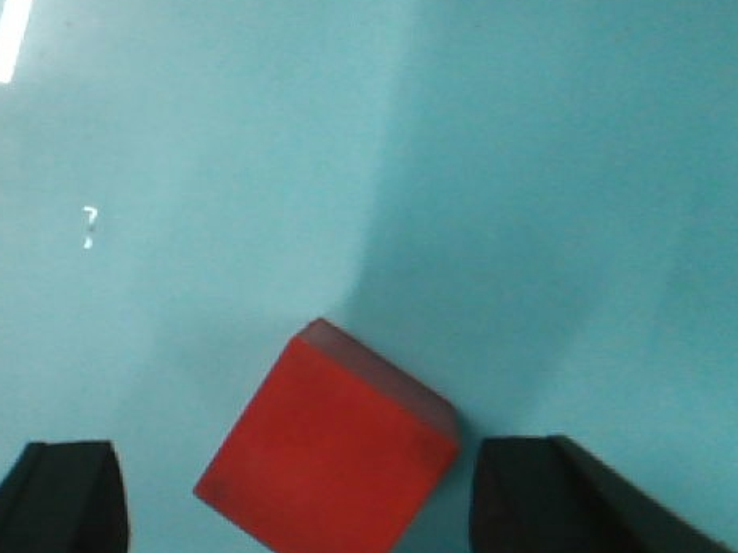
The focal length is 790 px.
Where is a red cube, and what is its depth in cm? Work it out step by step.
Location: (327, 462)
Edge pixels: (251, 401), (416, 516)
Apparent size = sqrt((416 - 251)**2 + (516 - 401)**2) = 201 px
True size ~ 3.5 cm
Depth = focal length * true size / apparent size = 790 * 3.5 / 201 = 13.8 cm
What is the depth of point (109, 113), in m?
0.185
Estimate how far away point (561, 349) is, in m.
0.170
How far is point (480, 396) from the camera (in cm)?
17.3
